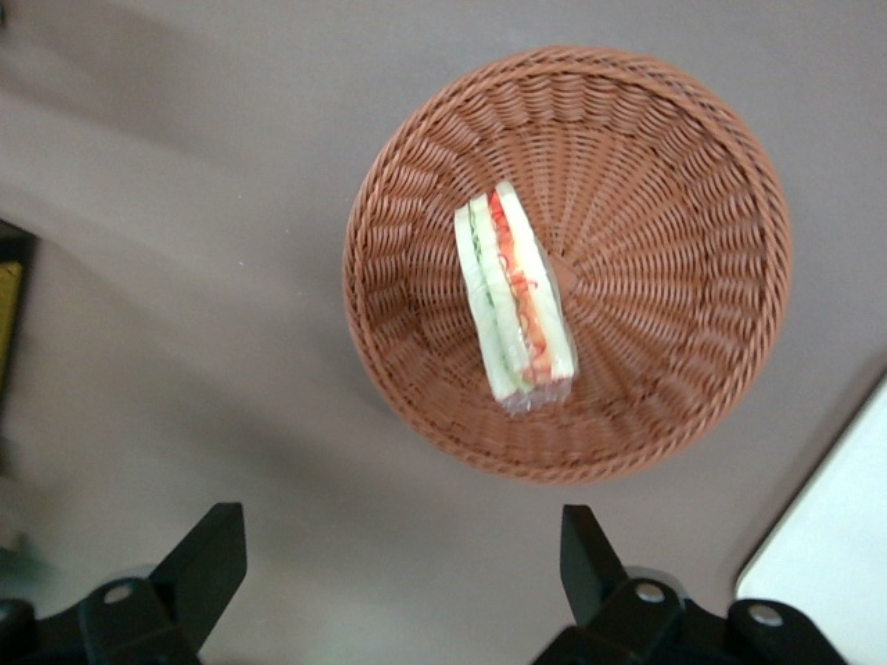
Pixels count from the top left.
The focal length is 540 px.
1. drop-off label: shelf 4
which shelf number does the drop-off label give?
shelf 4
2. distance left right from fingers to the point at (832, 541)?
right: 33.1 centimeters
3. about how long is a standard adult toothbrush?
a standard adult toothbrush is roughly 19 cm long.
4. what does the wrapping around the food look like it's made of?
it looks like thin clear plastic.
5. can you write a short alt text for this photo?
a robot gripper's view of a round woven basket holding a wrapped sandwich on a grey surface.
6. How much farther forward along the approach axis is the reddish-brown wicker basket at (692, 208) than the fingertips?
23.3 centimeters
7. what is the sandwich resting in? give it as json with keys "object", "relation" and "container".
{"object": "sandwich", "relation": "in", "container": "basket"}
